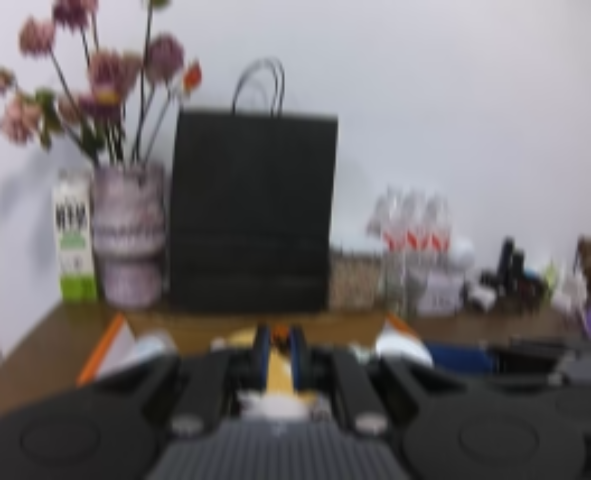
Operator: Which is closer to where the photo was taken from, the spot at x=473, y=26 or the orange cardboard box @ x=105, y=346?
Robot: the orange cardboard box @ x=105, y=346
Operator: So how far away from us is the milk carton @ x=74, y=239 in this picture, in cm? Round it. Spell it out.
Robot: forty-four centimetres
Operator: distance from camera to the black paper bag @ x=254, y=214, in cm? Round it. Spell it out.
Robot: forty-eight centimetres
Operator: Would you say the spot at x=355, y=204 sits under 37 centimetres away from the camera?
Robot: nope
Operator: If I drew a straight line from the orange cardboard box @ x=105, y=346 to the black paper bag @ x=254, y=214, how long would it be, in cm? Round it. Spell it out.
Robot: twenty-nine centimetres
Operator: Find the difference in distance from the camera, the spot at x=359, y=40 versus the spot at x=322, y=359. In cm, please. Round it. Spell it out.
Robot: forty-four centimetres
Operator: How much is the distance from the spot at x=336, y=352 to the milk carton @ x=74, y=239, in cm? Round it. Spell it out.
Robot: fifty-two centimetres
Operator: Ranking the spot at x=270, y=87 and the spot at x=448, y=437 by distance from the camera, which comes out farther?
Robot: the spot at x=270, y=87
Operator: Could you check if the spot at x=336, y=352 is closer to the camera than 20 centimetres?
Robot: yep
